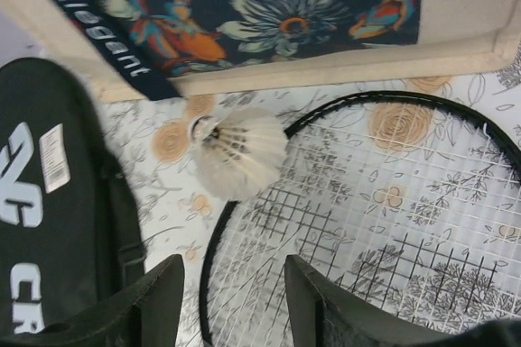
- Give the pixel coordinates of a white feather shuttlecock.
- x=237, y=149
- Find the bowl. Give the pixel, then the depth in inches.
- I'd need a view that shows the bowl, and this one doesn't.
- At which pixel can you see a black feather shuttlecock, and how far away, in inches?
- I can't tell, because I don't see any black feather shuttlecock.
